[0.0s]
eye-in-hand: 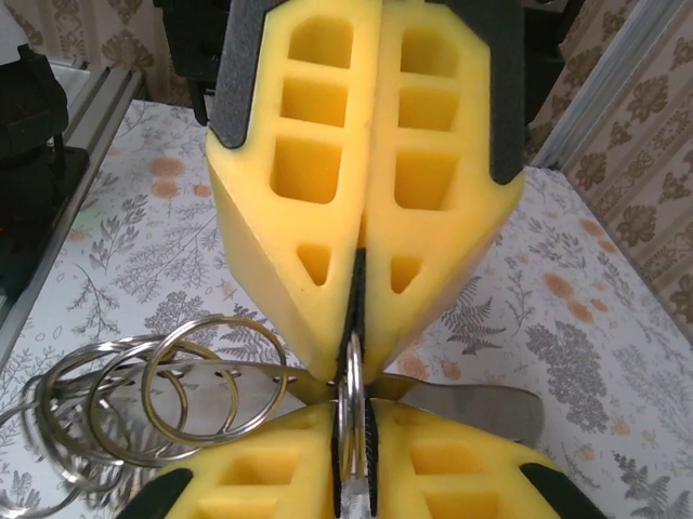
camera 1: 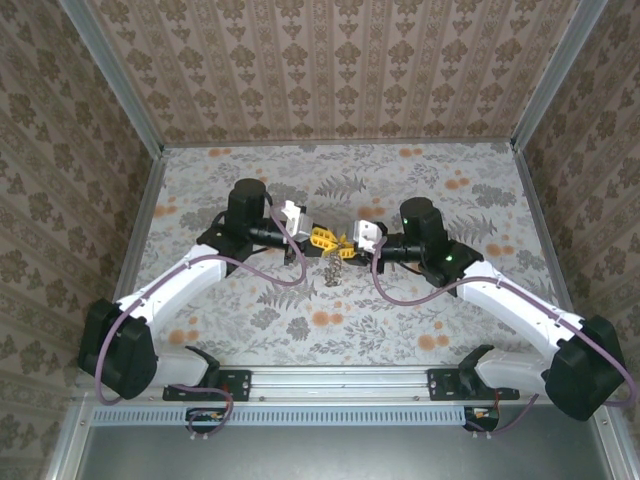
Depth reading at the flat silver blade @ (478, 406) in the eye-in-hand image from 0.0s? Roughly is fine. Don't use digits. thirty-eight centimetres
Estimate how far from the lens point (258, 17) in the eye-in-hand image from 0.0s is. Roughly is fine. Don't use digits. seven centimetres
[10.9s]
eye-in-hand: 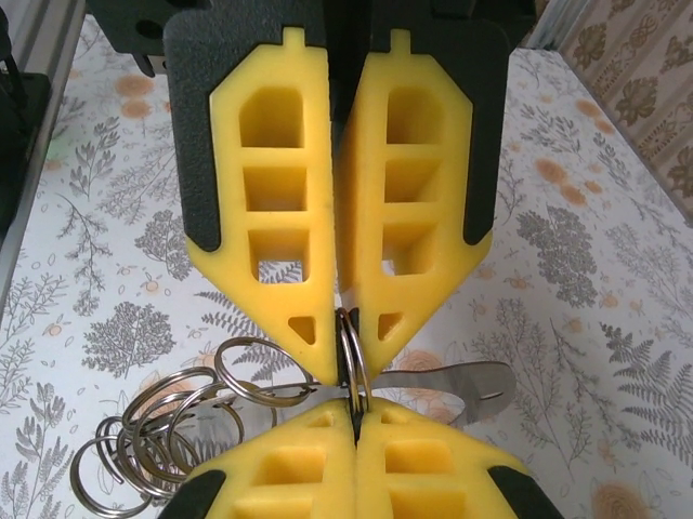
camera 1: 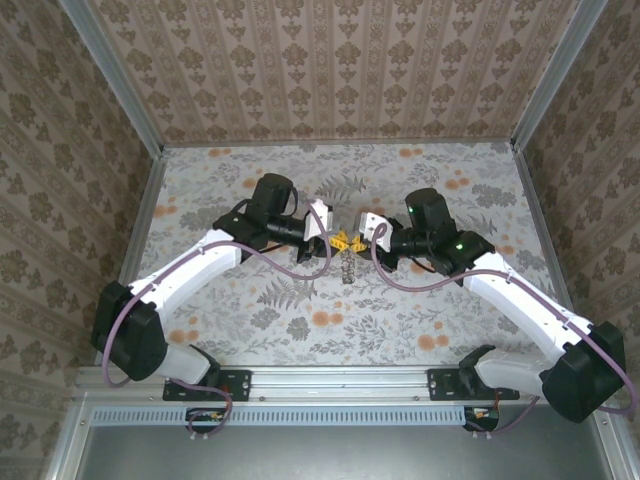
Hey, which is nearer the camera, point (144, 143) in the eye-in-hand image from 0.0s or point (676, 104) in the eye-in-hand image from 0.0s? point (144, 143) in the eye-in-hand image from 0.0s
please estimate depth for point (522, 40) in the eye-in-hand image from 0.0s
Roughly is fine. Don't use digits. seven centimetres
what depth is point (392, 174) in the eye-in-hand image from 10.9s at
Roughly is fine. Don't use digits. eight centimetres
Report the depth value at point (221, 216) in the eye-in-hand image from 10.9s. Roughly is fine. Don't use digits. seven centimetres
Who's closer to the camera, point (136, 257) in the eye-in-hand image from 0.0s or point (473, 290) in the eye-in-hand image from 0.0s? point (136, 257) in the eye-in-hand image from 0.0s
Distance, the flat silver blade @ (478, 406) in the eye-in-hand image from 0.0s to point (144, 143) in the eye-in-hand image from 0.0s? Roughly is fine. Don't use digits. forty-eight centimetres
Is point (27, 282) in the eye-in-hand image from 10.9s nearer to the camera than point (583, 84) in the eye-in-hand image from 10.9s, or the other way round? point (27, 282) in the eye-in-hand image from 10.9s
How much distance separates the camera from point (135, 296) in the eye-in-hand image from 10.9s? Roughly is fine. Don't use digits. thirty-three centimetres
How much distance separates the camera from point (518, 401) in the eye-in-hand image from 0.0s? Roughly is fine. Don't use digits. thirty-nine centimetres
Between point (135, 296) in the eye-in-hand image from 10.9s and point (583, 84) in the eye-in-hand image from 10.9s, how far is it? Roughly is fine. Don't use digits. sixty-nine centimetres
